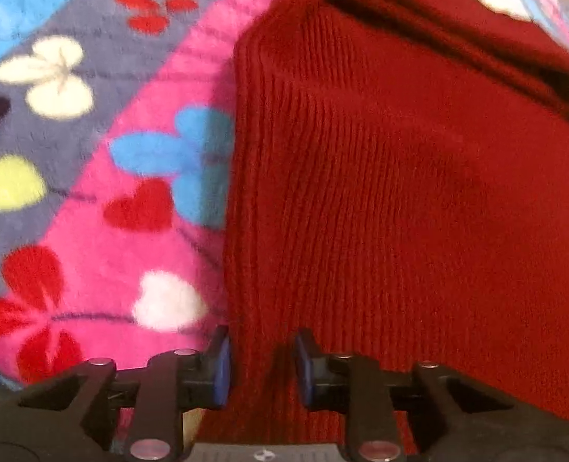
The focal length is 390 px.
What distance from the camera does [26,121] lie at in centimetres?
17.7

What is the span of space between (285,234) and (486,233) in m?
0.156

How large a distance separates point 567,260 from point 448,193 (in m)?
0.148

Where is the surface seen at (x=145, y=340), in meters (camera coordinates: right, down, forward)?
(-0.063, 0.050, 0.164)

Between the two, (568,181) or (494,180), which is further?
(568,181)

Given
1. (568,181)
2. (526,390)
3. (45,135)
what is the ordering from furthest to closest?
1. (568,181)
2. (526,390)
3. (45,135)

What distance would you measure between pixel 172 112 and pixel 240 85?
44 millimetres

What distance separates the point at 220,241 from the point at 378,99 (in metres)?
0.157

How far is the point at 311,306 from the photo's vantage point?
0.182m

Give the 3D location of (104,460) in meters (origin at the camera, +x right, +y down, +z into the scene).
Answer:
(-0.030, 0.038, 0.052)

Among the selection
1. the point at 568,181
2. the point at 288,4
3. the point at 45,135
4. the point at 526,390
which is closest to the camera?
the point at 45,135

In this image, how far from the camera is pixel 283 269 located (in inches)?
7.23

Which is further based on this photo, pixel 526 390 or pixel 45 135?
pixel 526 390

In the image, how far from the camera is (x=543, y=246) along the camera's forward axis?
27.1 centimetres

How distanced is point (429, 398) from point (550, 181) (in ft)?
1.110

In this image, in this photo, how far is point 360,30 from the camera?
0.296m

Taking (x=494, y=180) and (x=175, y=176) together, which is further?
(x=494, y=180)

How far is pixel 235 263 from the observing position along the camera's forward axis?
0.167 m

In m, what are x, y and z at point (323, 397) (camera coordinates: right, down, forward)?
(0.011, 0.045, 0.098)

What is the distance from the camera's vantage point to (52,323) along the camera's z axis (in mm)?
151

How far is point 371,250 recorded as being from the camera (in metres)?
0.211

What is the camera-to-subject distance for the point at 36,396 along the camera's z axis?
6.9cm

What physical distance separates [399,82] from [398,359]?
21.0 cm
